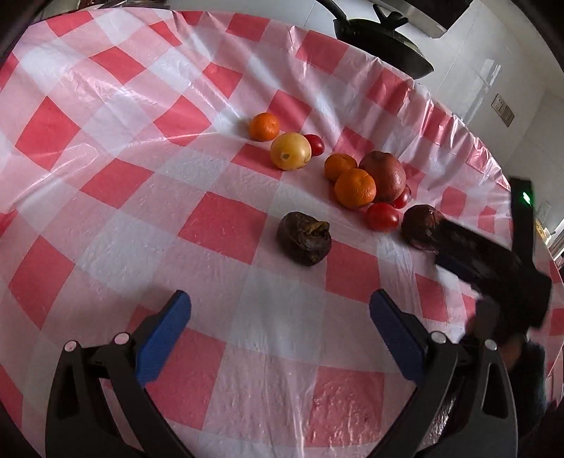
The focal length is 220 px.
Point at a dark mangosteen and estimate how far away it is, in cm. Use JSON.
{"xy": [304, 237], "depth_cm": 15.0}
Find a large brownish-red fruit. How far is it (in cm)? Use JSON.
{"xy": [384, 174], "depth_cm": 22.1}
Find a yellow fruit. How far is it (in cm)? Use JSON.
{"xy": [290, 151], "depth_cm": 21.3}
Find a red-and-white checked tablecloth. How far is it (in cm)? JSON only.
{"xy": [219, 225], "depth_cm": 15.8}
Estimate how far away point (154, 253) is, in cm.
12.4
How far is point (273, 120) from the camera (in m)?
0.25
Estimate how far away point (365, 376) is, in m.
0.12
